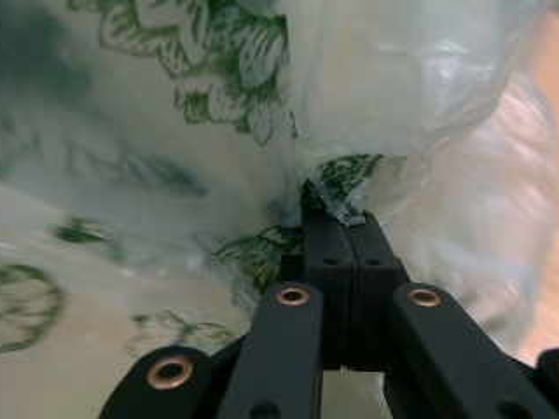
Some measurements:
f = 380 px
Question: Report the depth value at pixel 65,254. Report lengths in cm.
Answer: 15.0

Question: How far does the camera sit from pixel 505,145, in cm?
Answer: 20.0

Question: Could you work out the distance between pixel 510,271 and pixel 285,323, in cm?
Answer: 13.8

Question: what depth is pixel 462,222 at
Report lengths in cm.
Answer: 17.5

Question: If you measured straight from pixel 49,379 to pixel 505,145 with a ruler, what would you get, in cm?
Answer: 22.8

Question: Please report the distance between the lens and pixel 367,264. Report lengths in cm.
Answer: 8.2

